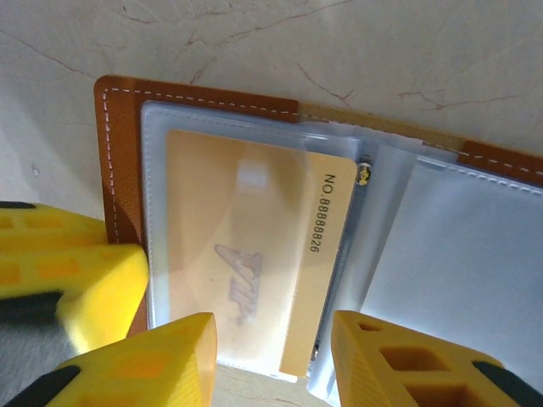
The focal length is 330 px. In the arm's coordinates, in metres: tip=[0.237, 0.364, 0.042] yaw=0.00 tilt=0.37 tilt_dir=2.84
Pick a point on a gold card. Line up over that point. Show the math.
Gold card: at (255, 253)
Spot straight below the gripper: (291, 296)
Gap right in the image ≈ -0.011 m
Gap up in the image ≈ 0.014 m
Image right, in the arm's axes = (cos(yaw), sin(yaw)) = (cos(0.00), sin(0.00)) = (1.000, 0.000)
Image up, in the arm's axes = (-sin(yaw), cos(yaw)) = (0.000, 1.000)
Move = gap right * image right + gap up * image up = -0.011 * (1.000, 0.000) + 0.014 * (0.000, 1.000) = (-0.011, 0.014) m
Target = tip + move = (0.237, 0.364) + (-0.011, 0.014) = (0.226, 0.378) m
Distance to move = sqrt((-0.011)^2 + 0.014^2) = 0.018 m
Lined up to begin with (within 0.02 m)? 0.018 < 0.02, so yes
